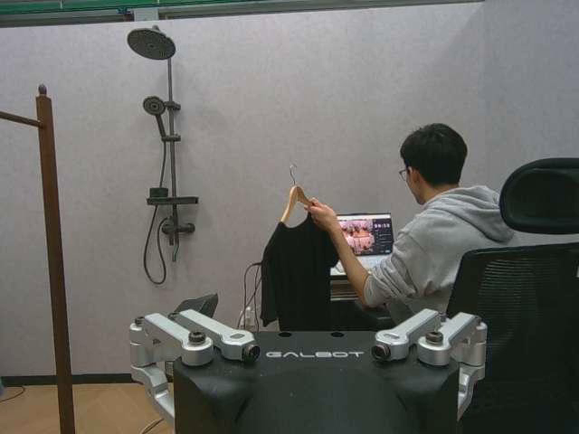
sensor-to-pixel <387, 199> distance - 2.09 meters
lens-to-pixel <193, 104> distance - 2.11 meters
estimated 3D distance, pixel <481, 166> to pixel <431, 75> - 0.61 meters
